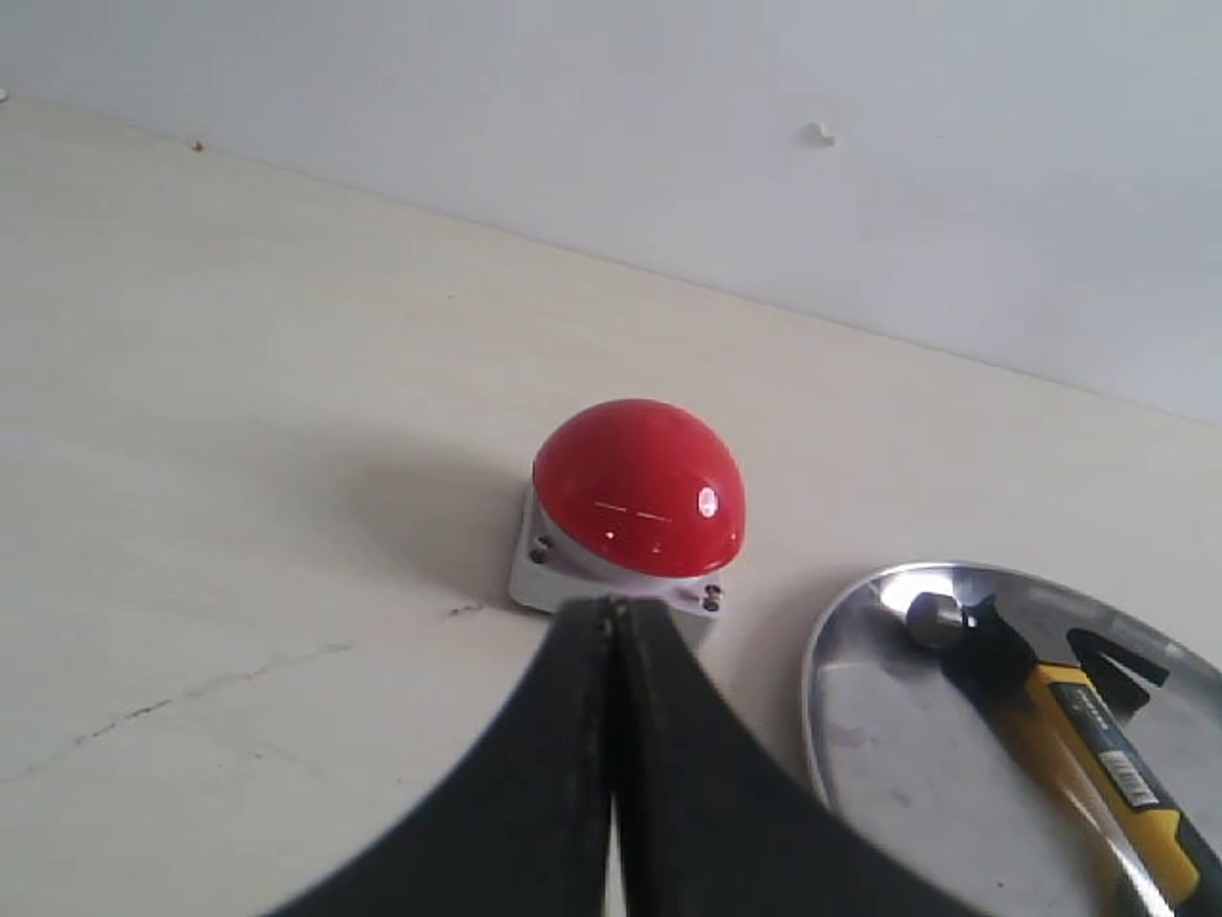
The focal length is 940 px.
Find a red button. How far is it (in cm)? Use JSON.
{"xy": [638, 488], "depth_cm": 34.9}
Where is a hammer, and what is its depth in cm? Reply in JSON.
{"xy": [1070, 717], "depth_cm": 37.2}
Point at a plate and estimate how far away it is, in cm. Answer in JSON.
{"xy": [879, 746], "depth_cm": 36.6}
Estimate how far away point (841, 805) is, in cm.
33.9
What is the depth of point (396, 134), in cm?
63.3
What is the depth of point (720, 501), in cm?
36.1
